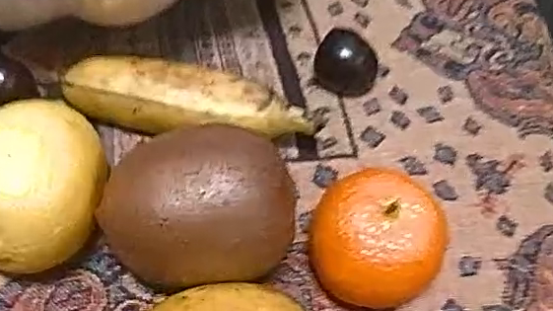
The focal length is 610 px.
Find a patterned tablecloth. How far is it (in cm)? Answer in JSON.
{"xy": [450, 42], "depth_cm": 27.7}
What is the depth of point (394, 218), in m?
0.187
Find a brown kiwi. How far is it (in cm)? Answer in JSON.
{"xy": [199, 205], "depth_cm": 17.7}
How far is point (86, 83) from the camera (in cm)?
23.5
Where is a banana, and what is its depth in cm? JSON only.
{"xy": [174, 94], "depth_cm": 22.8}
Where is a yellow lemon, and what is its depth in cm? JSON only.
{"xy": [27, 185], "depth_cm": 17.8}
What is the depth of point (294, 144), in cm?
24.5
